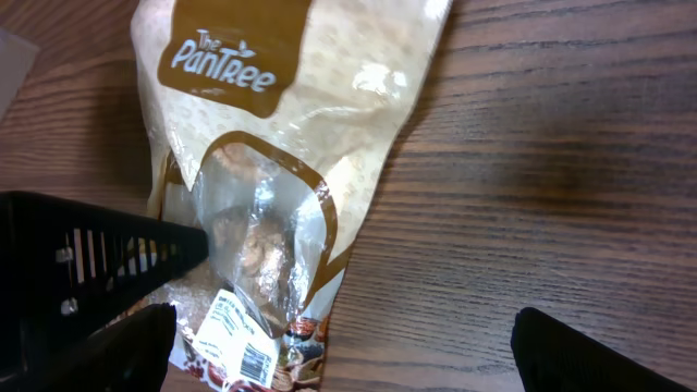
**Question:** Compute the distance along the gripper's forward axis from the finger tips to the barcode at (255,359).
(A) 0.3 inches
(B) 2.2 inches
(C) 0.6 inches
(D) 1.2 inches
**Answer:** B

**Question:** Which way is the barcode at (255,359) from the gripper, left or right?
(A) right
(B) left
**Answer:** B

